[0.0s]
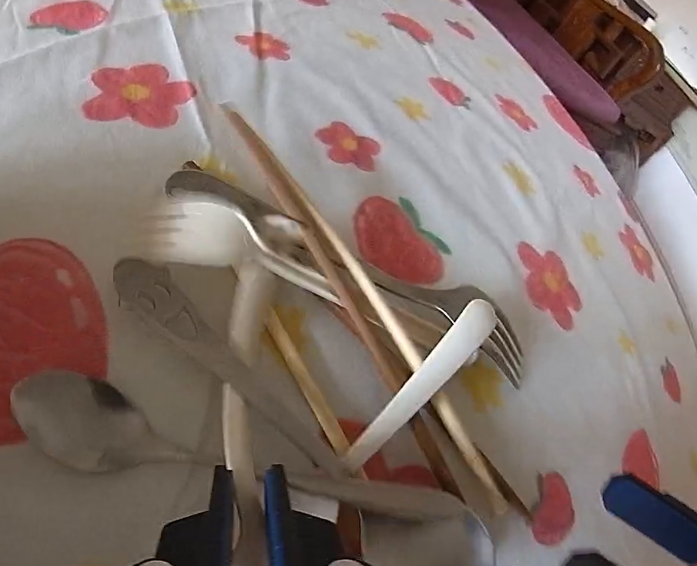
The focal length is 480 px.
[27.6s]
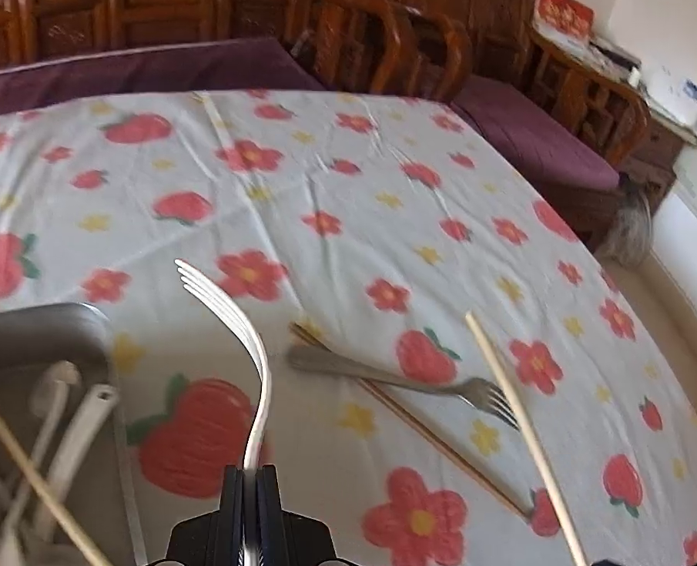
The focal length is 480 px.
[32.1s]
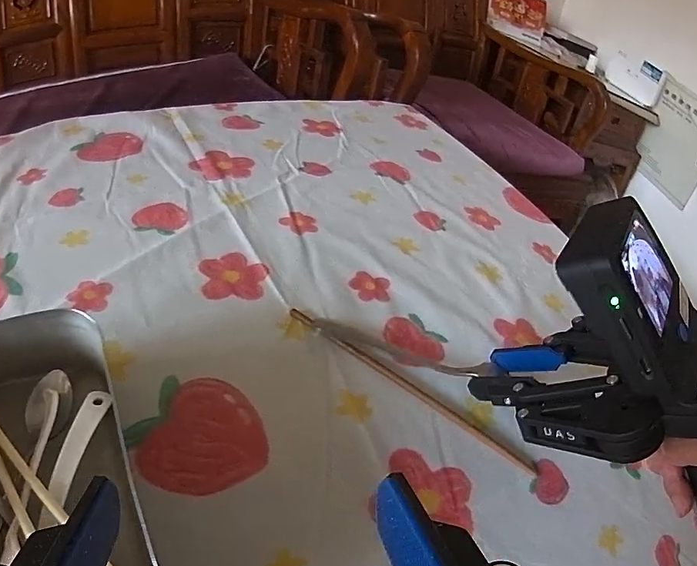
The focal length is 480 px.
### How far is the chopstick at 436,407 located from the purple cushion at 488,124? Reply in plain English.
97 cm or so.

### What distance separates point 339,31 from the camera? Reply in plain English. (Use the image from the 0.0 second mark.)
32 cm.

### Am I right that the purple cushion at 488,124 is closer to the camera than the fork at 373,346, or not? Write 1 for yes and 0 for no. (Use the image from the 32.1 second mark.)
0

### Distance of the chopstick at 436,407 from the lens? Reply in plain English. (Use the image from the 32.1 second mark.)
31 cm.

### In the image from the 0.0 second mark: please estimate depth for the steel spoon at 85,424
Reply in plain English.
Somewhere near 12 cm.

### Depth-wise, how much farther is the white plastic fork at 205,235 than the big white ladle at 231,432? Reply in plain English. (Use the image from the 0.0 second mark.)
The white plastic fork at 205,235 is 3 cm farther back.

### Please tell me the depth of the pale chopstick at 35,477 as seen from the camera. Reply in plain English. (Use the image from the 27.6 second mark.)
About 18 cm from the camera.

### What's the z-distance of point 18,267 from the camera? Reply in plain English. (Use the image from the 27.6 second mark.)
Close to 30 cm.

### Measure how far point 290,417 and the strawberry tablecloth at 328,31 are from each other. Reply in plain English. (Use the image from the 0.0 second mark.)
I'd say 28 cm.

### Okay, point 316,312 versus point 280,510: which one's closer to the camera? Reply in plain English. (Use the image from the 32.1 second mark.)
The closer one is point 280,510.

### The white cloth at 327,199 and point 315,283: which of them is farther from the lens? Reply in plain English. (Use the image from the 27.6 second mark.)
I'd go with the white cloth at 327,199.

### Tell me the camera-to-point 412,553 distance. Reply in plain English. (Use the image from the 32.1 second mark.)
9 cm or so.

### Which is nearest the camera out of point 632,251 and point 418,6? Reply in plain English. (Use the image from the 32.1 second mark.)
Point 632,251 is in front.

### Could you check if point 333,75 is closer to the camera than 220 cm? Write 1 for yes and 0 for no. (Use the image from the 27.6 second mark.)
1

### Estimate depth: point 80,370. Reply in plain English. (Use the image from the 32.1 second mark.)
I'd say 25 cm.

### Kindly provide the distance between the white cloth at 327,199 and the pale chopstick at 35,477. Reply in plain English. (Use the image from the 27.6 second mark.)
Estimated: 35 cm.

